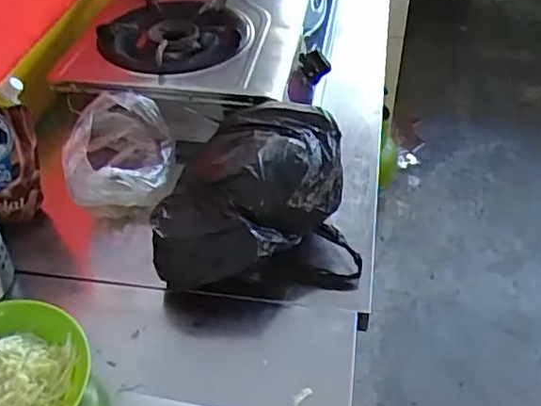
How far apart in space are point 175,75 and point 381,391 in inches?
37.29

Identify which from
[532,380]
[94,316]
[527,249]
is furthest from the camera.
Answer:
[527,249]

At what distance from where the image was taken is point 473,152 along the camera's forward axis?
6.542 feet

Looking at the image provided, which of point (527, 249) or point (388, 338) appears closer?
point (388, 338)

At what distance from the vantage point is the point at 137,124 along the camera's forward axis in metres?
0.784

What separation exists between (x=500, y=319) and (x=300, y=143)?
107.1 centimetres

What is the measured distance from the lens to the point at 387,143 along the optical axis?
5.951 ft

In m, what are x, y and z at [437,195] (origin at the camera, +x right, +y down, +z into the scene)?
(0.505, -0.023, 1.857)

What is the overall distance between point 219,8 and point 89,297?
18.61 inches

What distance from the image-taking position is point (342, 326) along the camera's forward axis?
658mm

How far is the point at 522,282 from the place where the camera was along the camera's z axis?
1.631 m

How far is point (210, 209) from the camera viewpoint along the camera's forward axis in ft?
2.136

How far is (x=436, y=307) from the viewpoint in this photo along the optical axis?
1.574 meters

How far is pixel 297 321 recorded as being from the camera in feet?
2.171

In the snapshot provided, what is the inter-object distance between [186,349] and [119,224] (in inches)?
8.55

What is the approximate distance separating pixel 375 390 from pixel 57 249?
2.936 feet

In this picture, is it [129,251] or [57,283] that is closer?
[57,283]

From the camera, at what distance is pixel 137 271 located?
0.778 meters

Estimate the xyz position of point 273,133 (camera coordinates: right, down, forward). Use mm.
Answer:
(3, -81, 715)

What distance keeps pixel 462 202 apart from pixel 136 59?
1288 millimetres

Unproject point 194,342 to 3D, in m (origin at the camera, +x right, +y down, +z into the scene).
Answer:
(-0.080, 0.146, 0.642)

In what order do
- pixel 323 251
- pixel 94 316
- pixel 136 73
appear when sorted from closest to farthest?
pixel 94 316
pixel 323 251
pixel 136 73
